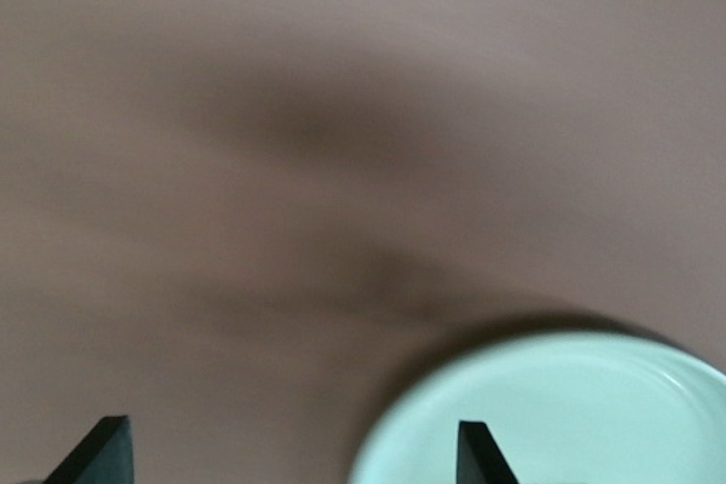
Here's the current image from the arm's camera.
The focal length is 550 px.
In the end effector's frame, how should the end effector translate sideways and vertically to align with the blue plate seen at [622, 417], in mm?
Right by 149 mm, down by 41 mm

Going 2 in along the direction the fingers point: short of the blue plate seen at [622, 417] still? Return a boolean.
True

